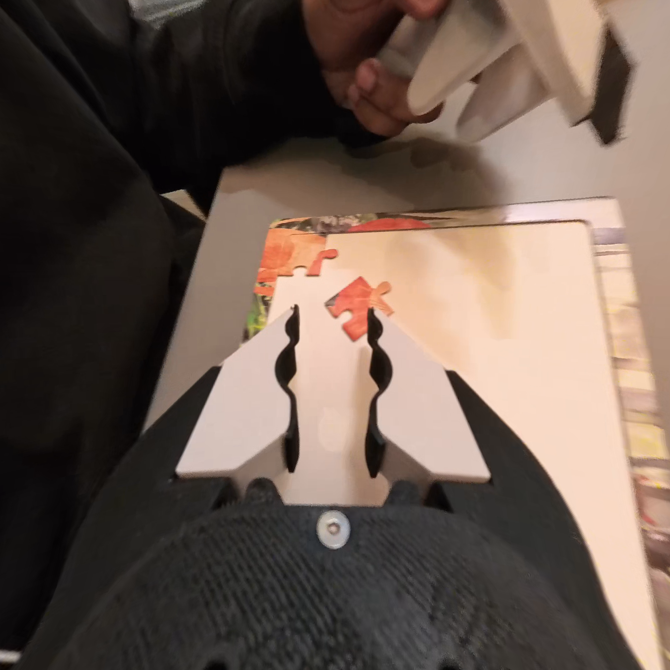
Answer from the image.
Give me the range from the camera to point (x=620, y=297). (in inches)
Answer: I'd say 5.6 inches.
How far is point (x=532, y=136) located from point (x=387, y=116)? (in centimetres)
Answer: About 10.1 centimetres apart.
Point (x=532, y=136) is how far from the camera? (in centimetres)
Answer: Depth: 18.9 centimetres.
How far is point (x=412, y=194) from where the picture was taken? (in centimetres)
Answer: Approximately 19.8 centimetres.
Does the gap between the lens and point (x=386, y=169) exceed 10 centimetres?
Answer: yes
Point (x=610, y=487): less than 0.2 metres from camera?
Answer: yes
